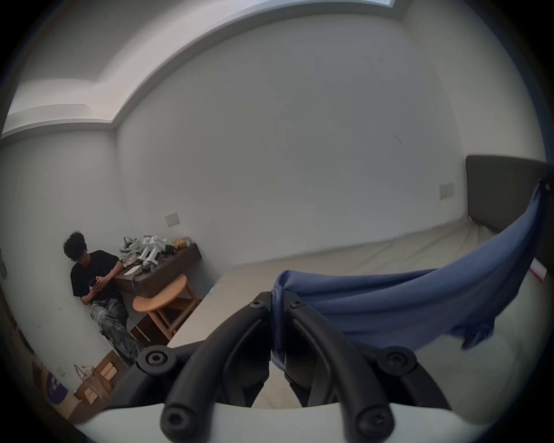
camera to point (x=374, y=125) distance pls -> 29.9 inches.
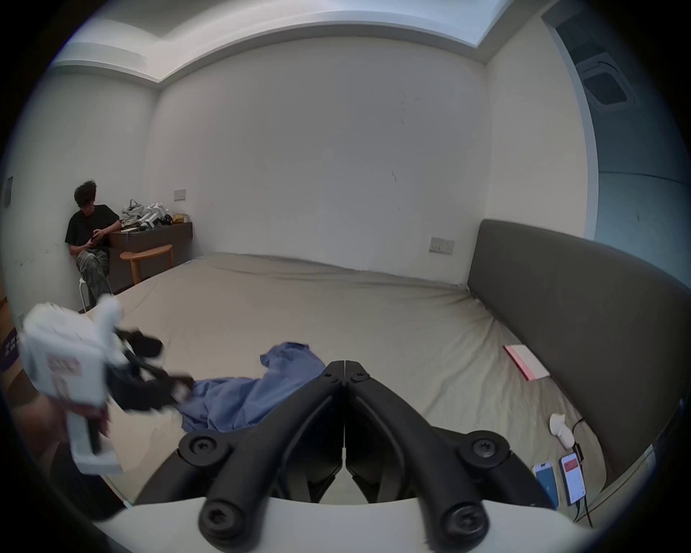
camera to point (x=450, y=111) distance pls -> 37.7 inches.
